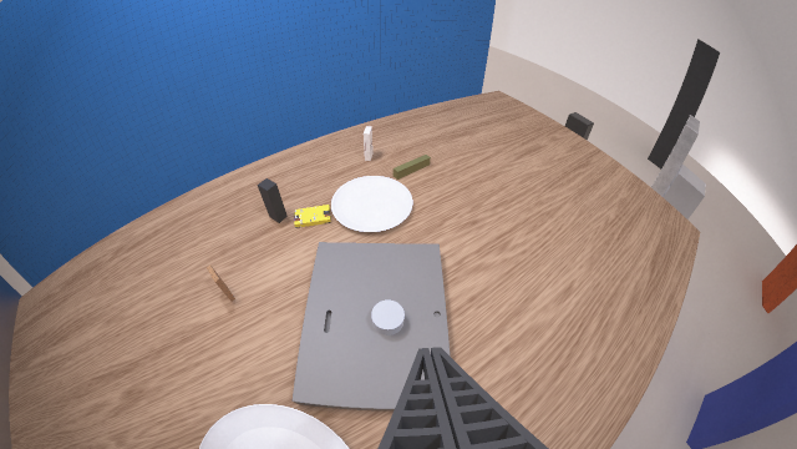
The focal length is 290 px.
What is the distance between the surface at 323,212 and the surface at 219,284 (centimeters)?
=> Approximately 19.3 centimetres
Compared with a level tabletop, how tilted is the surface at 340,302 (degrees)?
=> Approximately 0 deg
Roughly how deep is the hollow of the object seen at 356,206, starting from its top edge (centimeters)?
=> Approximately 0.7 centimetres
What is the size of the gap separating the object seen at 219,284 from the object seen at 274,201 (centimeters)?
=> Approximately 13.0 centimetres
